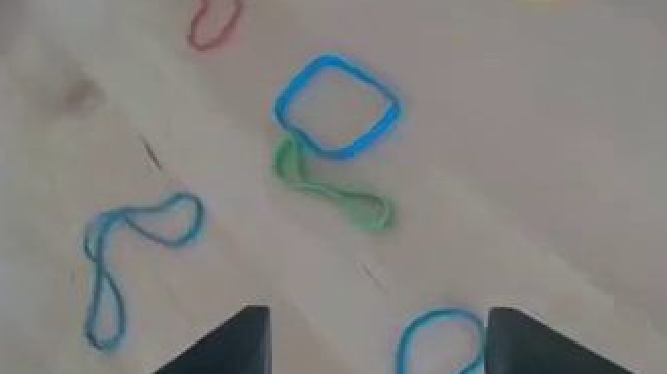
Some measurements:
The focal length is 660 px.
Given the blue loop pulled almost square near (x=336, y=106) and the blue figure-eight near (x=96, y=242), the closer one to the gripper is the blue loop pulled almost square.
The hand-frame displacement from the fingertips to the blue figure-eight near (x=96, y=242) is 14.3 cm left, 8.7 cm down and 26.9 cm forward.
